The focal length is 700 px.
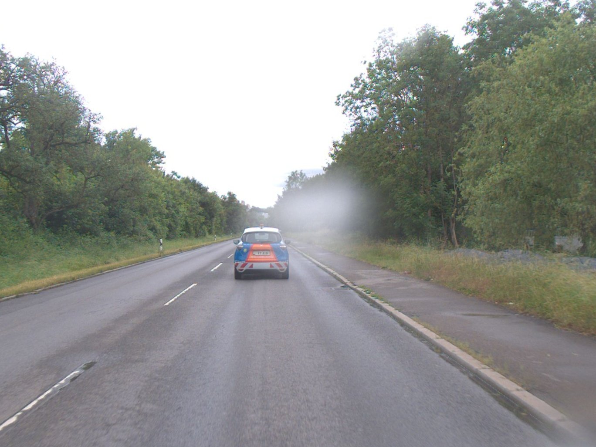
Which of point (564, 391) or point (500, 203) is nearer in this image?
point (564, 391)

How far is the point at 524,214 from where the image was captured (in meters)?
17.1

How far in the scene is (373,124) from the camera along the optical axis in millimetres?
42149

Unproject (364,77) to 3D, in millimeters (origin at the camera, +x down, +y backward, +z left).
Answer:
(-8423, -42959, -4012)

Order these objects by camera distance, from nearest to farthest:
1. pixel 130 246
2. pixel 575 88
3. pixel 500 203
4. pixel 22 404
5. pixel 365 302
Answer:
pixel 22 404 → pixel 365 302 → pixel 500 203 → pixel 575 88 → pixel 130 246

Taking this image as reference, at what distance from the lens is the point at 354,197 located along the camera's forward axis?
65781 mm

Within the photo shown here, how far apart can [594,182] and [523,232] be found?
1948 millimetres

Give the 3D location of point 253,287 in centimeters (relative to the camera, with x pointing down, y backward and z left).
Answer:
(160, -1845, 118)

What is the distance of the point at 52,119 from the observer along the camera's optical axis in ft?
118

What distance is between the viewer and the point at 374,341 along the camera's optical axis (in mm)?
9591

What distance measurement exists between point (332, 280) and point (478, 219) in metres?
4.59

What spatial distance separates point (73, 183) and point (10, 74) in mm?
20266

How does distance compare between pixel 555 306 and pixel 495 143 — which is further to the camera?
pixel 495 143

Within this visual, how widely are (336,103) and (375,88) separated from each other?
9.78m

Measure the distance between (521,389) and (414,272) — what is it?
15.1 m

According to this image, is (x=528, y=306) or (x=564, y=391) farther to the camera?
(x=528, y=306)

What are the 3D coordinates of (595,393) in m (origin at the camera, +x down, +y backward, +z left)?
(1.43, -6.33, -2.62)

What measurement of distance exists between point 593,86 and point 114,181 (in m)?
27.8

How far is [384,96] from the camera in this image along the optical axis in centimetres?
3881

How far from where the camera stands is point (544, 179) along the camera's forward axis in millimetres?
19715

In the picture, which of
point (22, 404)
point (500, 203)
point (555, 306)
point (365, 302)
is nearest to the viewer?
point (22, 404)

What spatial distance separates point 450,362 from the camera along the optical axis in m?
8.25

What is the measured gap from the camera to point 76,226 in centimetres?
4232
